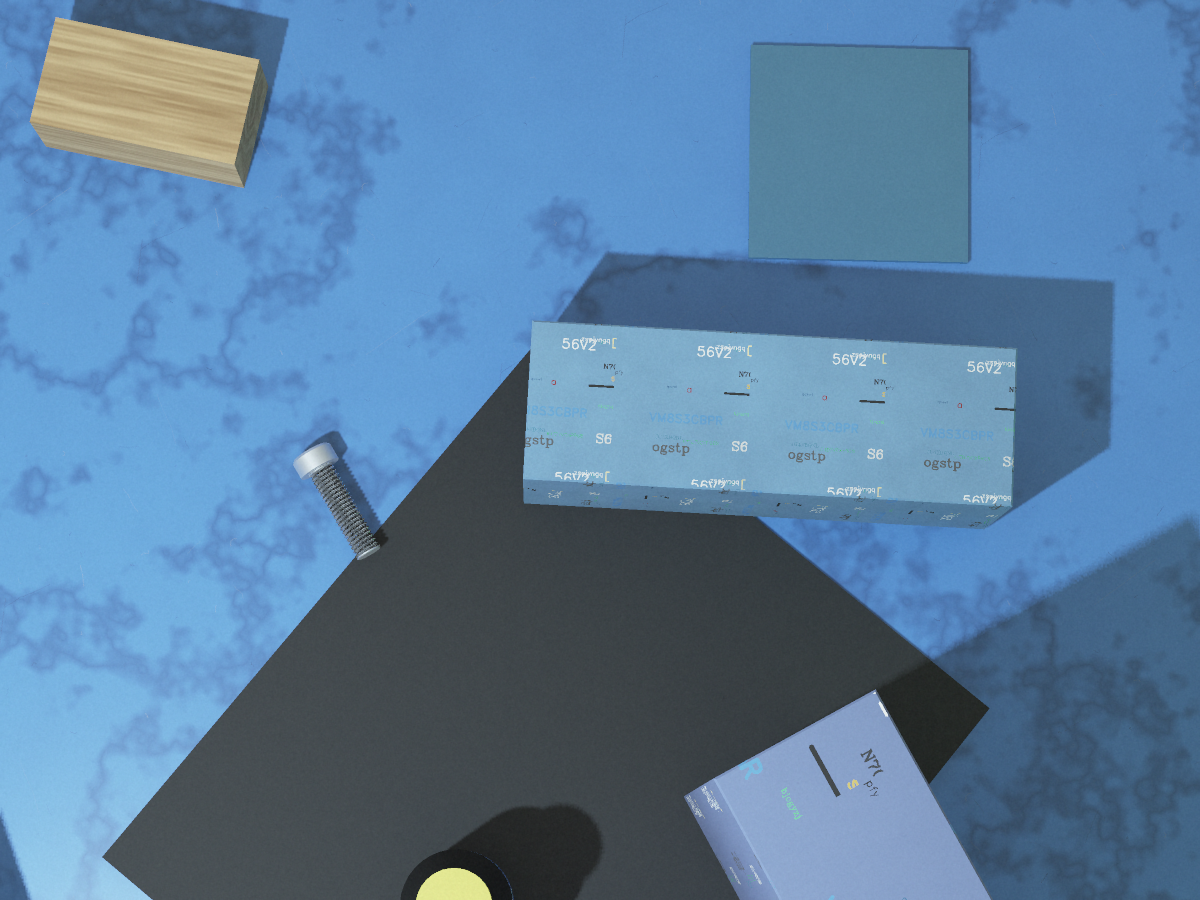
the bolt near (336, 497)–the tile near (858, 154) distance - 0.28 meters
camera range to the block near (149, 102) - 1.21 meters
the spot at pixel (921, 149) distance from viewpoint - 1.25 meters
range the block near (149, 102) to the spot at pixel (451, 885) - 0.37 meters
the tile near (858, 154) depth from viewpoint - 1.25 meters
